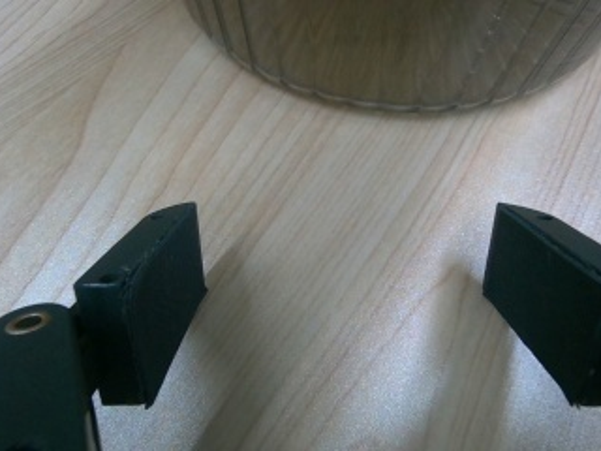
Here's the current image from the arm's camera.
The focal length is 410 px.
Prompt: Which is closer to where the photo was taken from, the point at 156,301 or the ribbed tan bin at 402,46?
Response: The point at 156,301

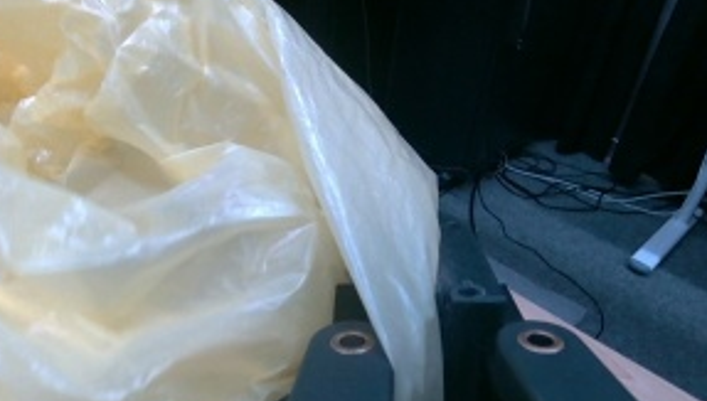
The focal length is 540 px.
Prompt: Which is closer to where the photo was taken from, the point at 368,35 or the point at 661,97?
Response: The point at 368,35

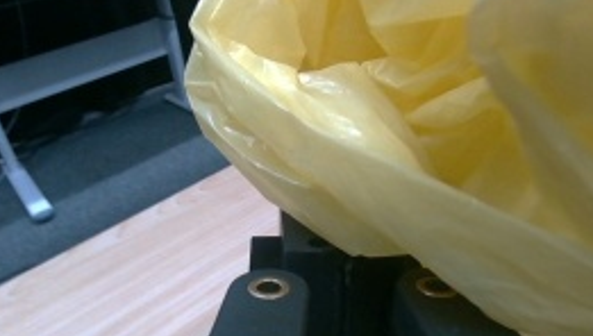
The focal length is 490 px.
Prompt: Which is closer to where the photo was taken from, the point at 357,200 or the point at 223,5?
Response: The point at 357,200

